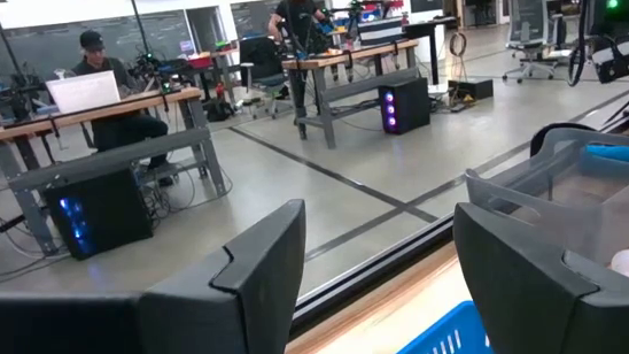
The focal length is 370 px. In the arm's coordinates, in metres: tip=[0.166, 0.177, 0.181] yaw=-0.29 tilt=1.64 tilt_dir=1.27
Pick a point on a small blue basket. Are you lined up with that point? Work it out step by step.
Small blue basket: pixel (452, 341)
Going straight down, the gripper lands: below the image
Gap right in the image ≈ 0.041 m
Gap up in the image ≈ 0.100 m
Image right, in the arm's axes = (cos(yaw), sin(yaw)) = (cos(-0.29), sin(-0.29)) = (0.958, -0.286)
Image up, in the arm's axes = (-sin(yaw), cos(yaw)) = (0.286, 0.958)
Move = gap right × image right + gap up × image up = 0.041 × (0.958, -0.286) + 0.100 × (0.286, 0.958) = (0.068, 0.084) m
New position = tip + move = (0.166, 0.177) + (0.068, 0.084) = (0.234, 0.261) m
Length of the move = √(0.068² + 0.084²) = 0.108 m
Lined up (within 0.02 m)? 0.108 ≥ 0.02, so no
